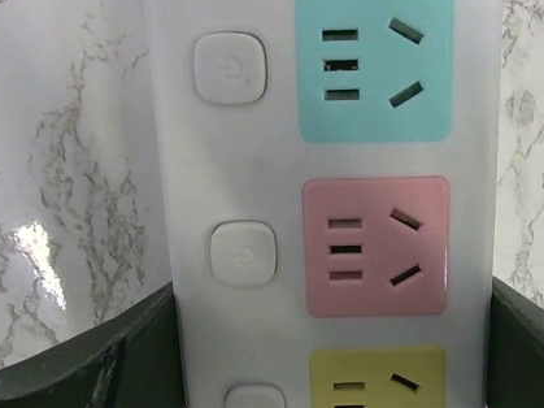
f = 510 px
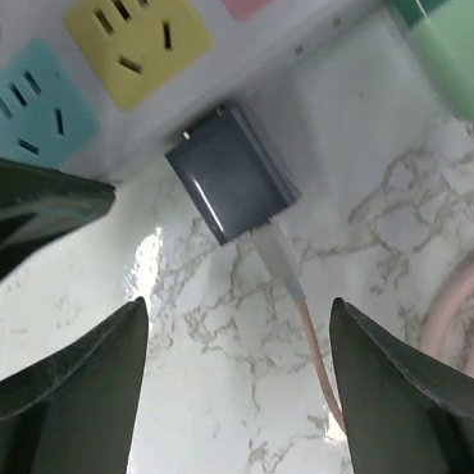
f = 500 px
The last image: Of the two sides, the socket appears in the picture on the left.
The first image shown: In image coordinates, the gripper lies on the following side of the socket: left.
